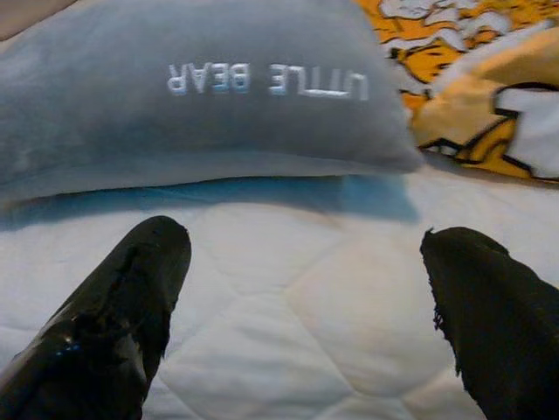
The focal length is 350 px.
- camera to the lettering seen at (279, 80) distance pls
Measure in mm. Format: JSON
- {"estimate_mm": 256}
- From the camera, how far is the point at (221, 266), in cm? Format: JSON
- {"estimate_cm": 29.3}
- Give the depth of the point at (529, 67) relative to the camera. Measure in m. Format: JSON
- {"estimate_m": 0.301}
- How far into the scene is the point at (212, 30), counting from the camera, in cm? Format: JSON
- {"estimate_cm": 26.5}
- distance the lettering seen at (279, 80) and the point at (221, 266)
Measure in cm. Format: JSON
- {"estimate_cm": 15.4}
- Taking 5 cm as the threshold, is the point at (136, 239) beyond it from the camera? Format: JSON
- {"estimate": true}
